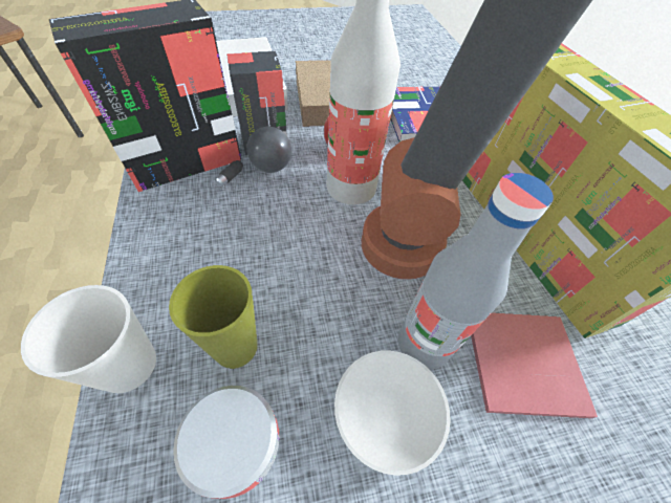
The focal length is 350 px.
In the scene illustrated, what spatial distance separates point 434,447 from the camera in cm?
30.5

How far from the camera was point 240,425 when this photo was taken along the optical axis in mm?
297

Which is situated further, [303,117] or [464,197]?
[303,117]

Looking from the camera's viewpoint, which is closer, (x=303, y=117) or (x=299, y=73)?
(x=303, y=117)

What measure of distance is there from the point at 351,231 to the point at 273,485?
0.301 m

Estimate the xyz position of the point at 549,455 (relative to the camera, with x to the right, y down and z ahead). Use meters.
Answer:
(0.201, 0.191, 0.325)

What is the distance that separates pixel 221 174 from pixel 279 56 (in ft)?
1.344

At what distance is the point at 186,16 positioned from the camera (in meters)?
0.390

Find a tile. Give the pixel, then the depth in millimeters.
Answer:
(529, 367), 366 millimeters

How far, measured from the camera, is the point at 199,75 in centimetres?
43.0

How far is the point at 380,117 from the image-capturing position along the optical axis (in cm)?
40.0

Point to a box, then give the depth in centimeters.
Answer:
(593, 189), 34.6 centimeters

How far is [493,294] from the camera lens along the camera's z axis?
25.0cm

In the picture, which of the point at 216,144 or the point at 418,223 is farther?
the point at 216,144

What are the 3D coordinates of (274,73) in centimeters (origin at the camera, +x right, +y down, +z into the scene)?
(-8.3, -24.0, 46.8)

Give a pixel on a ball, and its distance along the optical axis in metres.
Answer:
[269, 149], 0.488 metres

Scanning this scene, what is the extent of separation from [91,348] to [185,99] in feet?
1.016

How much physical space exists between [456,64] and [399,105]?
38.4 centimetres

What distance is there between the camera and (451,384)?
0.360 metres

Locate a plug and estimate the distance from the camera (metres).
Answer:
(229,173), 0.510 metres

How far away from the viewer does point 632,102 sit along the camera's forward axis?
0.328 m
